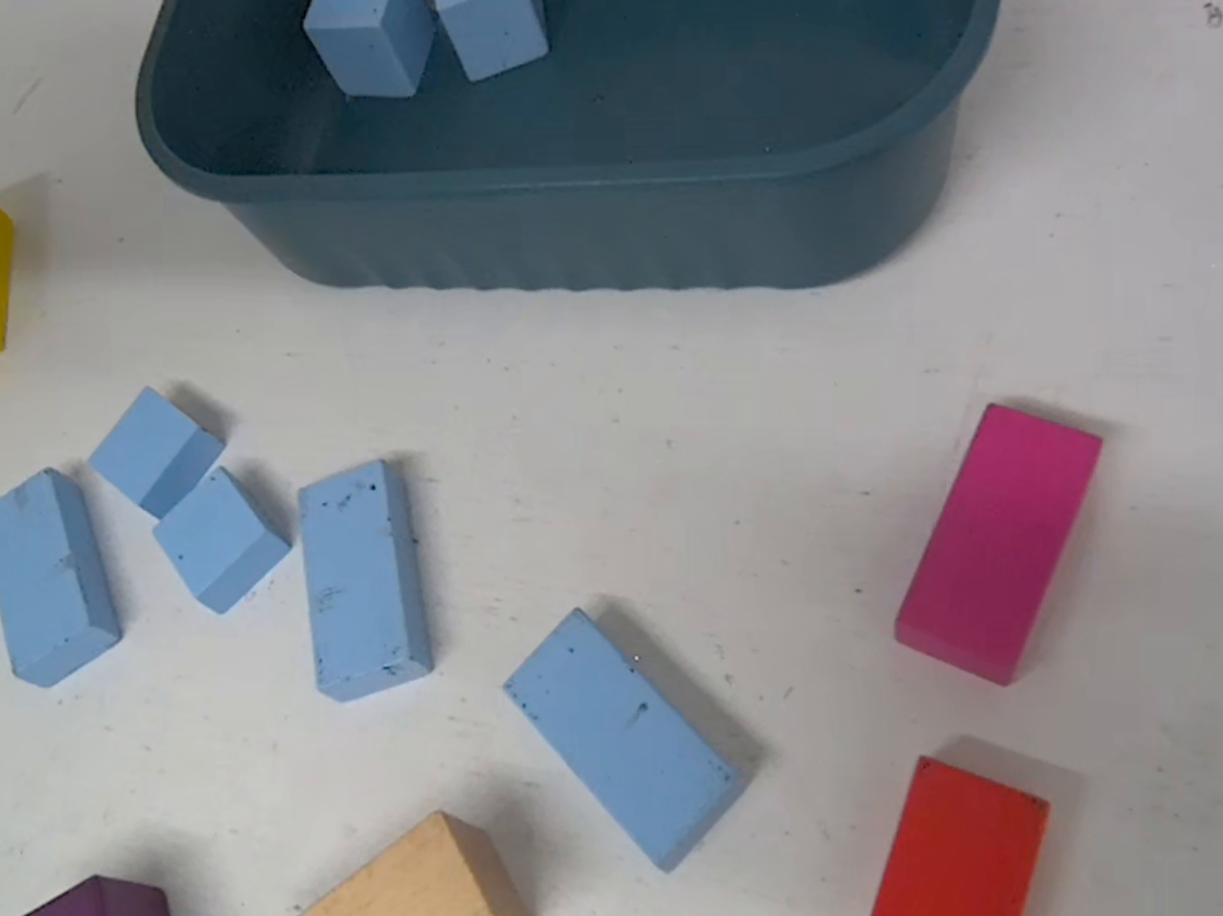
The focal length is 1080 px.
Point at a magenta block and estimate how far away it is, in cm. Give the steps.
Pixel: (1018, 489)
Endpoints: (951, 662), (1042, 420)
Size in the image = sqrt((1042 - 951)^2 + (662 - 420)^2) = 259 px
True size: about 6.2 cm
Distance from the camera = focal length * true size / size in the image = 1080 * 6.2 / 259 = 25.9 cm
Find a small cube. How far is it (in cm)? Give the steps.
Pixel: (365, 13)
Endpoints: (304, 25), (434, 25)
Size in the image = 434 - 304 = 130 px
True size: about 4.4 cm
Distance from the camera = focal length * true size / size in the image = 1080 * 4.4 / 130 = 36.6 cm
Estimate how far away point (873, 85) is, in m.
0.332
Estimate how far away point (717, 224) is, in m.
0.285
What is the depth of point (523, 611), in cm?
30.5
